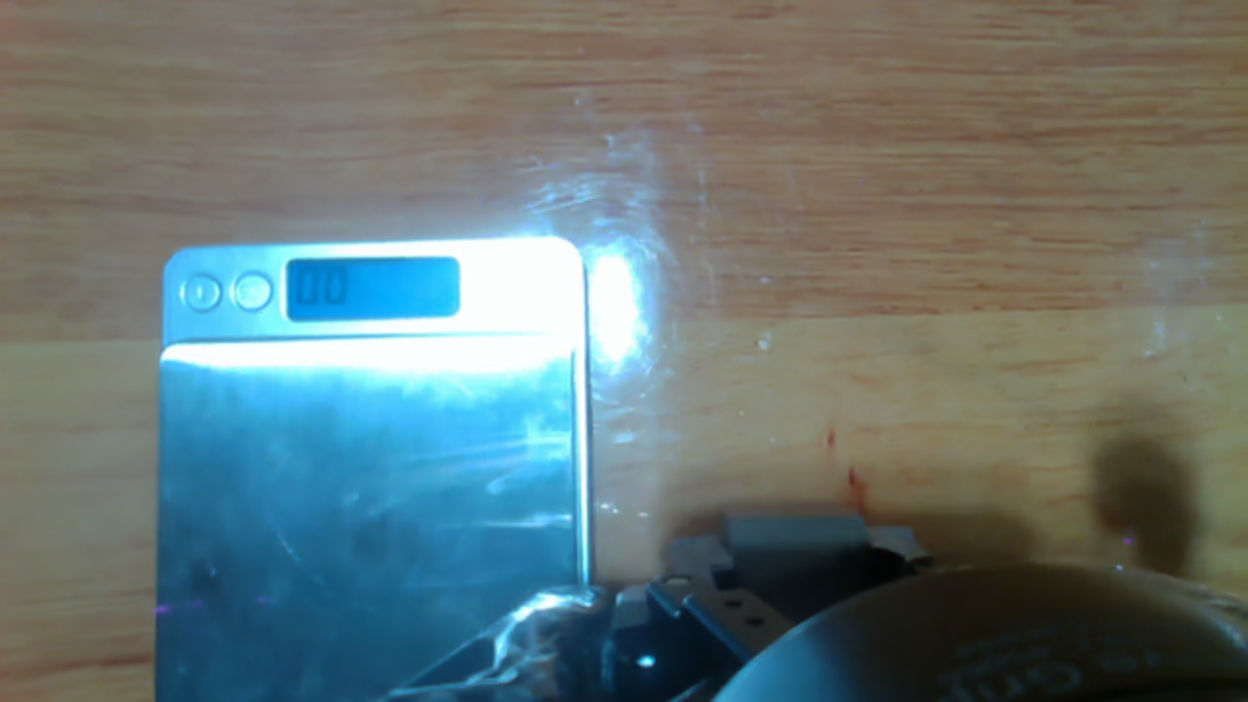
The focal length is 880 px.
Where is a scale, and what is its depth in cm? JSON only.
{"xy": [375, 400], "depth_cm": 21.9}
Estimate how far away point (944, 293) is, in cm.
23.4
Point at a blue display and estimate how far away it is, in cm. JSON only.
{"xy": [340, 289], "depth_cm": 22.3}
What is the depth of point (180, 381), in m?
0.22
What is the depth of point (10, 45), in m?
0.24
